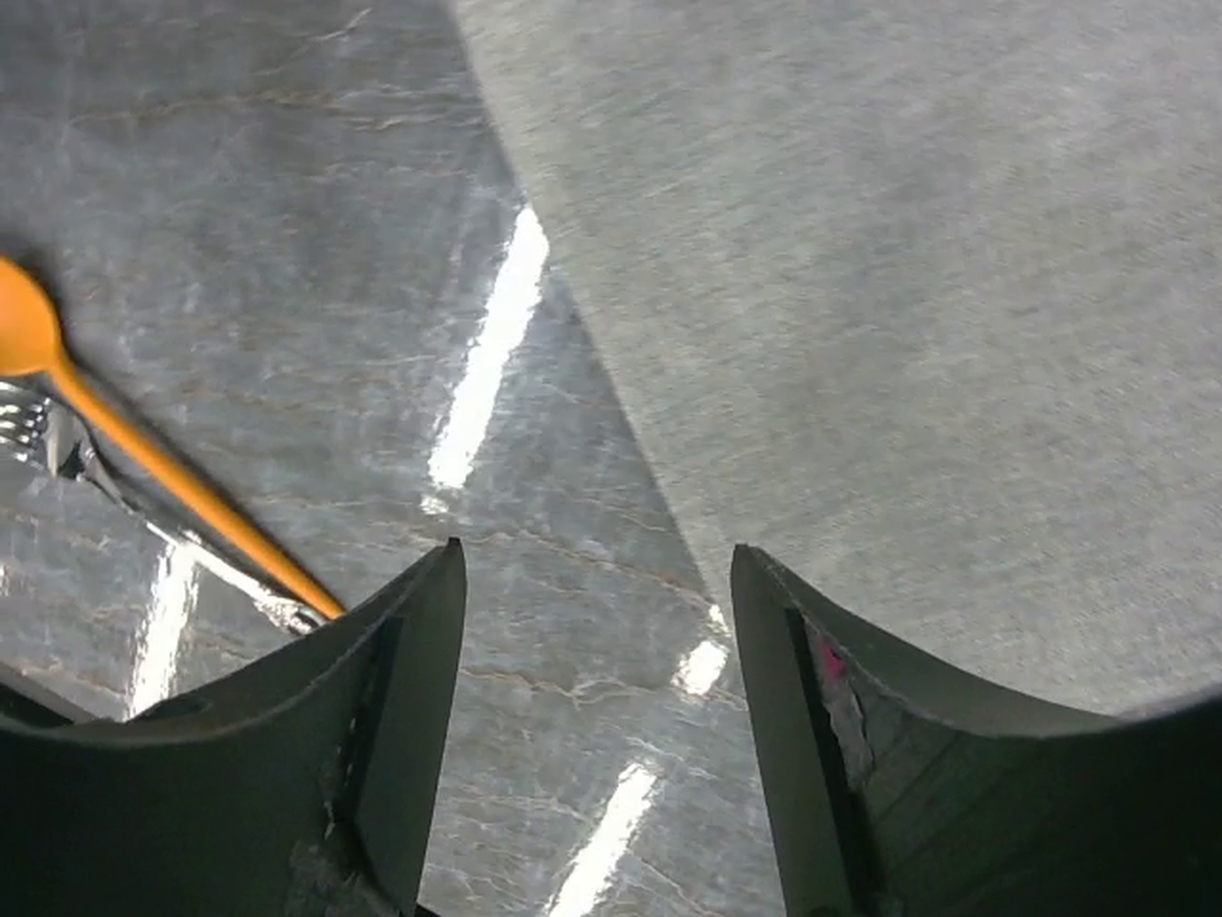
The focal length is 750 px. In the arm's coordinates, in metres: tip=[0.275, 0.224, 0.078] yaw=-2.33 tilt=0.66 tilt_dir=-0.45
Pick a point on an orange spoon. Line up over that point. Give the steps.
Orange spoon: at (31, 342)
Going straight down, the gripper lands at: (653, 479)
Gap right in the image ~ -0.206 m
Gap up in the image ~ 0.037 m
Image right, in the arm's axes = (cos(yaw), sin(yaw)) = (cos(-2.33), sin(-2.33)) = (-0.688, -0.725)
Image up, in the arm's axes = (-sin(yaw), cos(yaw)) = (0.725, -0.688)
Move = gap right * image right + gap up * image up = -0.206 * (-0.688, -0.725) + 0.037 * (0.725, -0.688) = (0.169, 0.124) m
Target = tip + move = (0.275, 0.224) + (0.169, 0.124) = (0.444, 0.348) m
Length of the move = sqrt(0.169**2 + 0.124**2) = 0.210 m
Lined up to begin with (within 0.02 m)? 0.210 >= 0.02, so no
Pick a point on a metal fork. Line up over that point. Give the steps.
Metal fork: at (44, 434)
Going straight down, the gripper lands at: (653, 479)
Gap right in the image ~ -0.214 m
Gap up in the image ~ 0.003 m
Image right, in the arm's axes = (cos(yaw), sin(yaw)) = (cos(-2.33), sin(-2.33)) = (-0.688, -0.725)
Image up, in the arm's axes = (-sin(yaw), cos(yaw)) = (0.725, -0.688)
Move = gap right * image right + gap up * image up = -0.214 * (-0.688, -0.725) + 0.003 * (0.725, -0.688) = (0.149, 0.153) m
Target = tip + move = (0.275, 0.224) + (0.149, 0.153) = (0.424, 0.377) m
Length of the move = sqrt(0.149**2 + 0.153**2) = 0.214 m
Lined up to begin with (within 0.02 m)? 0.214 >= 0.02, so no
